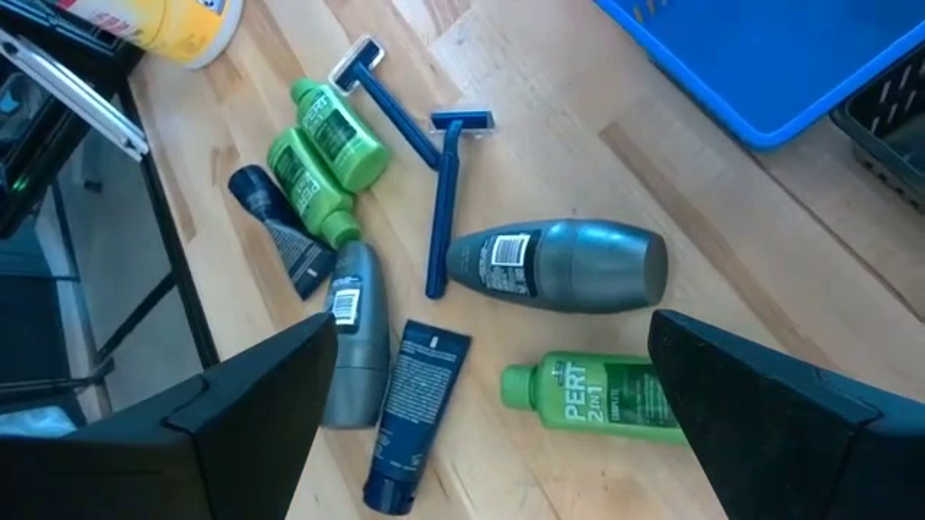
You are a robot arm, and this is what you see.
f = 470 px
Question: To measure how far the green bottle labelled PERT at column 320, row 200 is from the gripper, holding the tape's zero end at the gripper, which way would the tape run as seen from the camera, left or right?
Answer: left

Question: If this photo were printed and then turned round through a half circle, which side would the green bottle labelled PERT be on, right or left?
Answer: right

